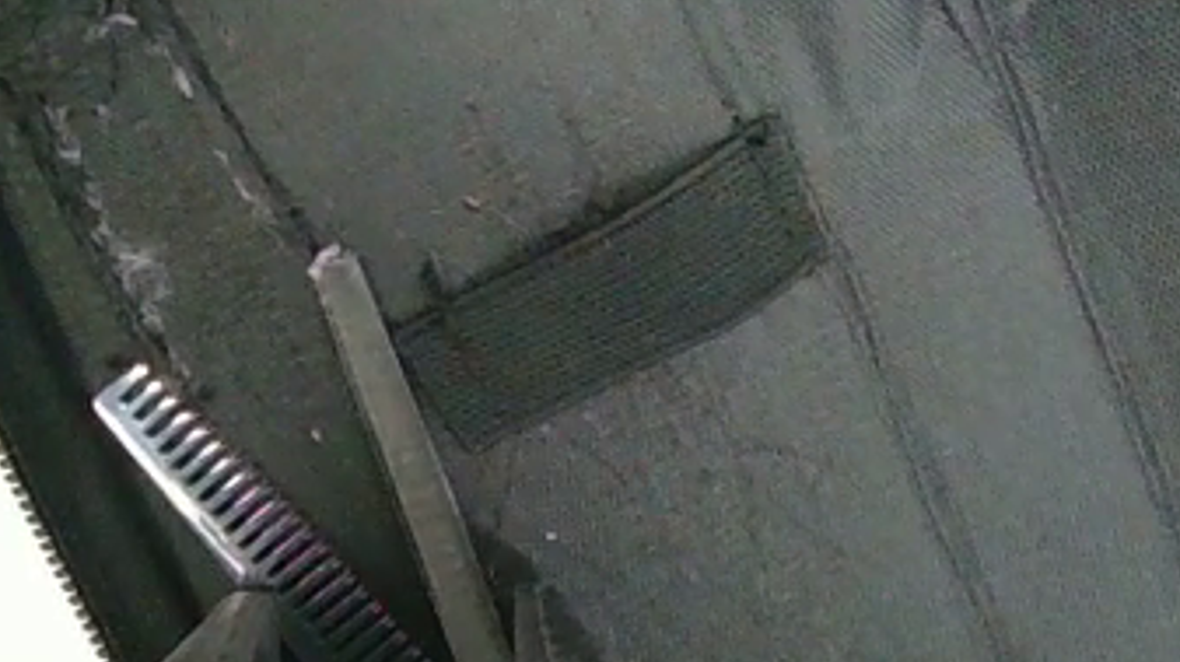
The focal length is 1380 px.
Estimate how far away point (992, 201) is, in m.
0.141
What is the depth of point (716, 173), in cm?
14.0
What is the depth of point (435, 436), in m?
0.148
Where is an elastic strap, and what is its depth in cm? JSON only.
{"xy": [621, 274], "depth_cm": 14.2}
